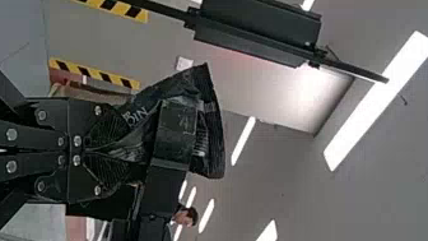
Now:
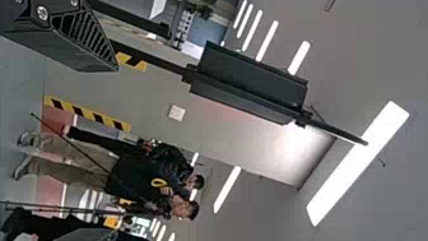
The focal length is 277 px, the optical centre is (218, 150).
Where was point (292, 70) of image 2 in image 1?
[306, 6]
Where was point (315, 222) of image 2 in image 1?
[332, 167]
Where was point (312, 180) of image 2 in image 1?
[329, 125]
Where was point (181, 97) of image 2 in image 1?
[186, 46]
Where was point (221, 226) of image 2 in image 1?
[239, 178]
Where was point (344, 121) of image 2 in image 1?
[363, 60]
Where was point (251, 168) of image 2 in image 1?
[265, 118]
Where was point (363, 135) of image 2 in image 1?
[384, 72]
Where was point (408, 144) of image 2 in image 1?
out of view
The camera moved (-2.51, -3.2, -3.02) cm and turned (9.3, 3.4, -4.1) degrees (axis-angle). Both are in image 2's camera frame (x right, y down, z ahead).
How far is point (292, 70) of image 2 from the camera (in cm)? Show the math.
In image 1: (306, 6)
Lens distortion: small
Corrected for the turn = (306, 6) rotated by (-9.3, -3.4, 4.1) degrees = (291, 66)
Parallax in y = 66 − 70 = -4 px, too small to triangulate
Estimated depth ≈ 438.6 cm
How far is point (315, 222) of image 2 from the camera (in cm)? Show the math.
In image 1: (332, 167)
Lens distortion: small
Corrected for the turn = (332, 167) rotated by (-9.3, -3.4, 4.1) degrees = (313, 220)
Parallax in x = 313 − 315 = -2 px, too small to triangulate
Estimated depth ≈ 255.2 cm
